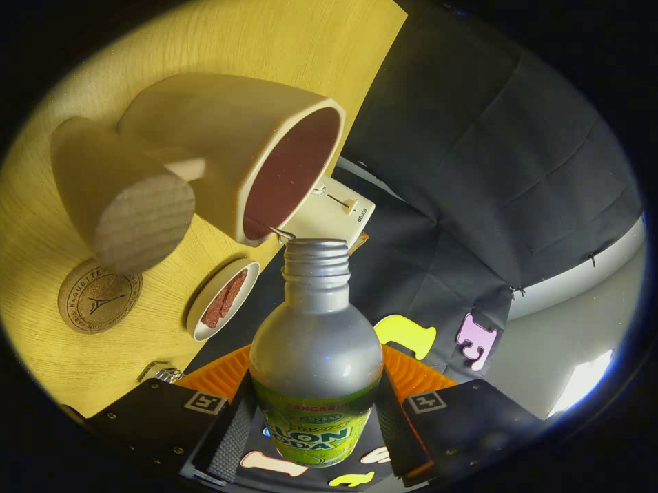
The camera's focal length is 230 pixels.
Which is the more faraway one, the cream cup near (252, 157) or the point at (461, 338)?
point at (461, 338)

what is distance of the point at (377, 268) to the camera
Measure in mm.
802

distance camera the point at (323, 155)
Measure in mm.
107

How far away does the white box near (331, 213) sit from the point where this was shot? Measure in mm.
395

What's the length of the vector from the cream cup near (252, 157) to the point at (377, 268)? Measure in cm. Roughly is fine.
79

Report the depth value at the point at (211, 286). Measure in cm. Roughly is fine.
26

